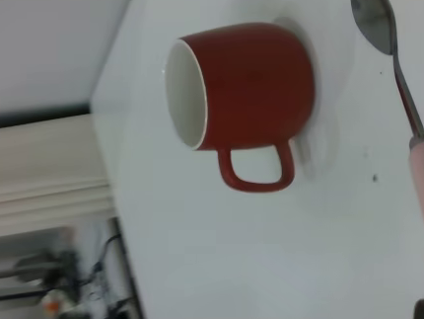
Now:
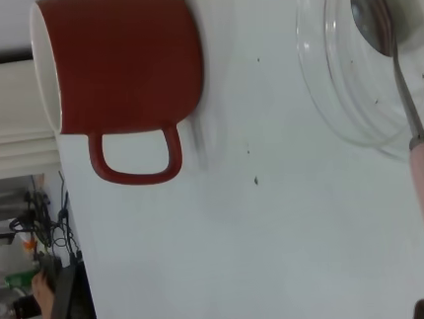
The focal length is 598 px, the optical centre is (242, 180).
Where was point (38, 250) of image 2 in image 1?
[62, 311]
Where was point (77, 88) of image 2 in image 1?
[219, 108]
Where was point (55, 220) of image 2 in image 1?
[86, 276]
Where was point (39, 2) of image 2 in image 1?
[186, 39]
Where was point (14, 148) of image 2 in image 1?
[74, 196]
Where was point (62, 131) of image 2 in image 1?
[199, 147]
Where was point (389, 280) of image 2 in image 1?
out of view
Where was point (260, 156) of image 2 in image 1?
[381, 156]
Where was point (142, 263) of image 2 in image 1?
[225, 285]
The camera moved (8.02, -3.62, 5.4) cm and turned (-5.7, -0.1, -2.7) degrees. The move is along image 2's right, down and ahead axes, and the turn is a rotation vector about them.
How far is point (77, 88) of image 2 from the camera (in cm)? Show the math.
Match in image 1: (219, 108)
Lens distortion: small
With the camera's turn undone = (219, 108) rotated by (5.7, 0.1, 2.7) degrees = (225, 46)
Shift in x = 225 − 77 = 148 px
Pixels from centre = 225 − 242 = -17 px
Depth = (focal length × move right − pixels from centre × move ahead) ÷ shift = (598 × 8.02 − (-17) × 5.4) ÷ 148 = (4795.96 − (-91.8)) ÷ 148 = 4887.76 ÷ 148 = 33.0 cm
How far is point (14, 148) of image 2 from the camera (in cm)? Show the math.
Match in image 1: (74, 196)
Lens distortion: small
With the camera's turn undone = (74, 196) rotated by (5.7, 0.1, 2.7) degrees = (75, 129)
Shift in x = 75 − 14 = 61 px
Pixels from centre = 75 − 242 = -167 px
Depth = (focal length × move right − pixels from centre × move ahead) ÷ shift = (598 × 8.02 − (-167) × 5.4) ÷ 61 = (4795.96 − (-901.8)) ÷ 61 = 5697.76 ÷ 61 = 93.4 cm
